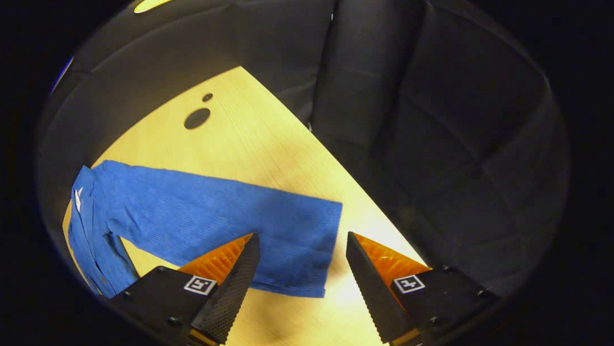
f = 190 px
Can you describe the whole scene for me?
A blue piece of fabric lies on a light wooden table, partly folded or bunched at its left end. Two gripper fingers with orange parts and black-and-white markers reach in from the bottom. Dark padded-looking material surrounds the table, and a round black border frames the view.
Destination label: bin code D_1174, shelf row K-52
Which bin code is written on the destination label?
D_1174
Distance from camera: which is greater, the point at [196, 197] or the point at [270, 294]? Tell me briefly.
Probably the point at [196, 197].
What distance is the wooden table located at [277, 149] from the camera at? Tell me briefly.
Roughly 21.5 cm.
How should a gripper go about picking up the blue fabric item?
Pinch a edge or fold of the fabric gently between the fingers and lift it slowly so it doesn't bunch up or slip.
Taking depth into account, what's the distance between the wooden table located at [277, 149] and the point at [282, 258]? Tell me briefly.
Roughly 14.0 cm.
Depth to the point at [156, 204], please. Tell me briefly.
17.3 cm, roughly.
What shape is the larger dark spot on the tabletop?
It is an oval.
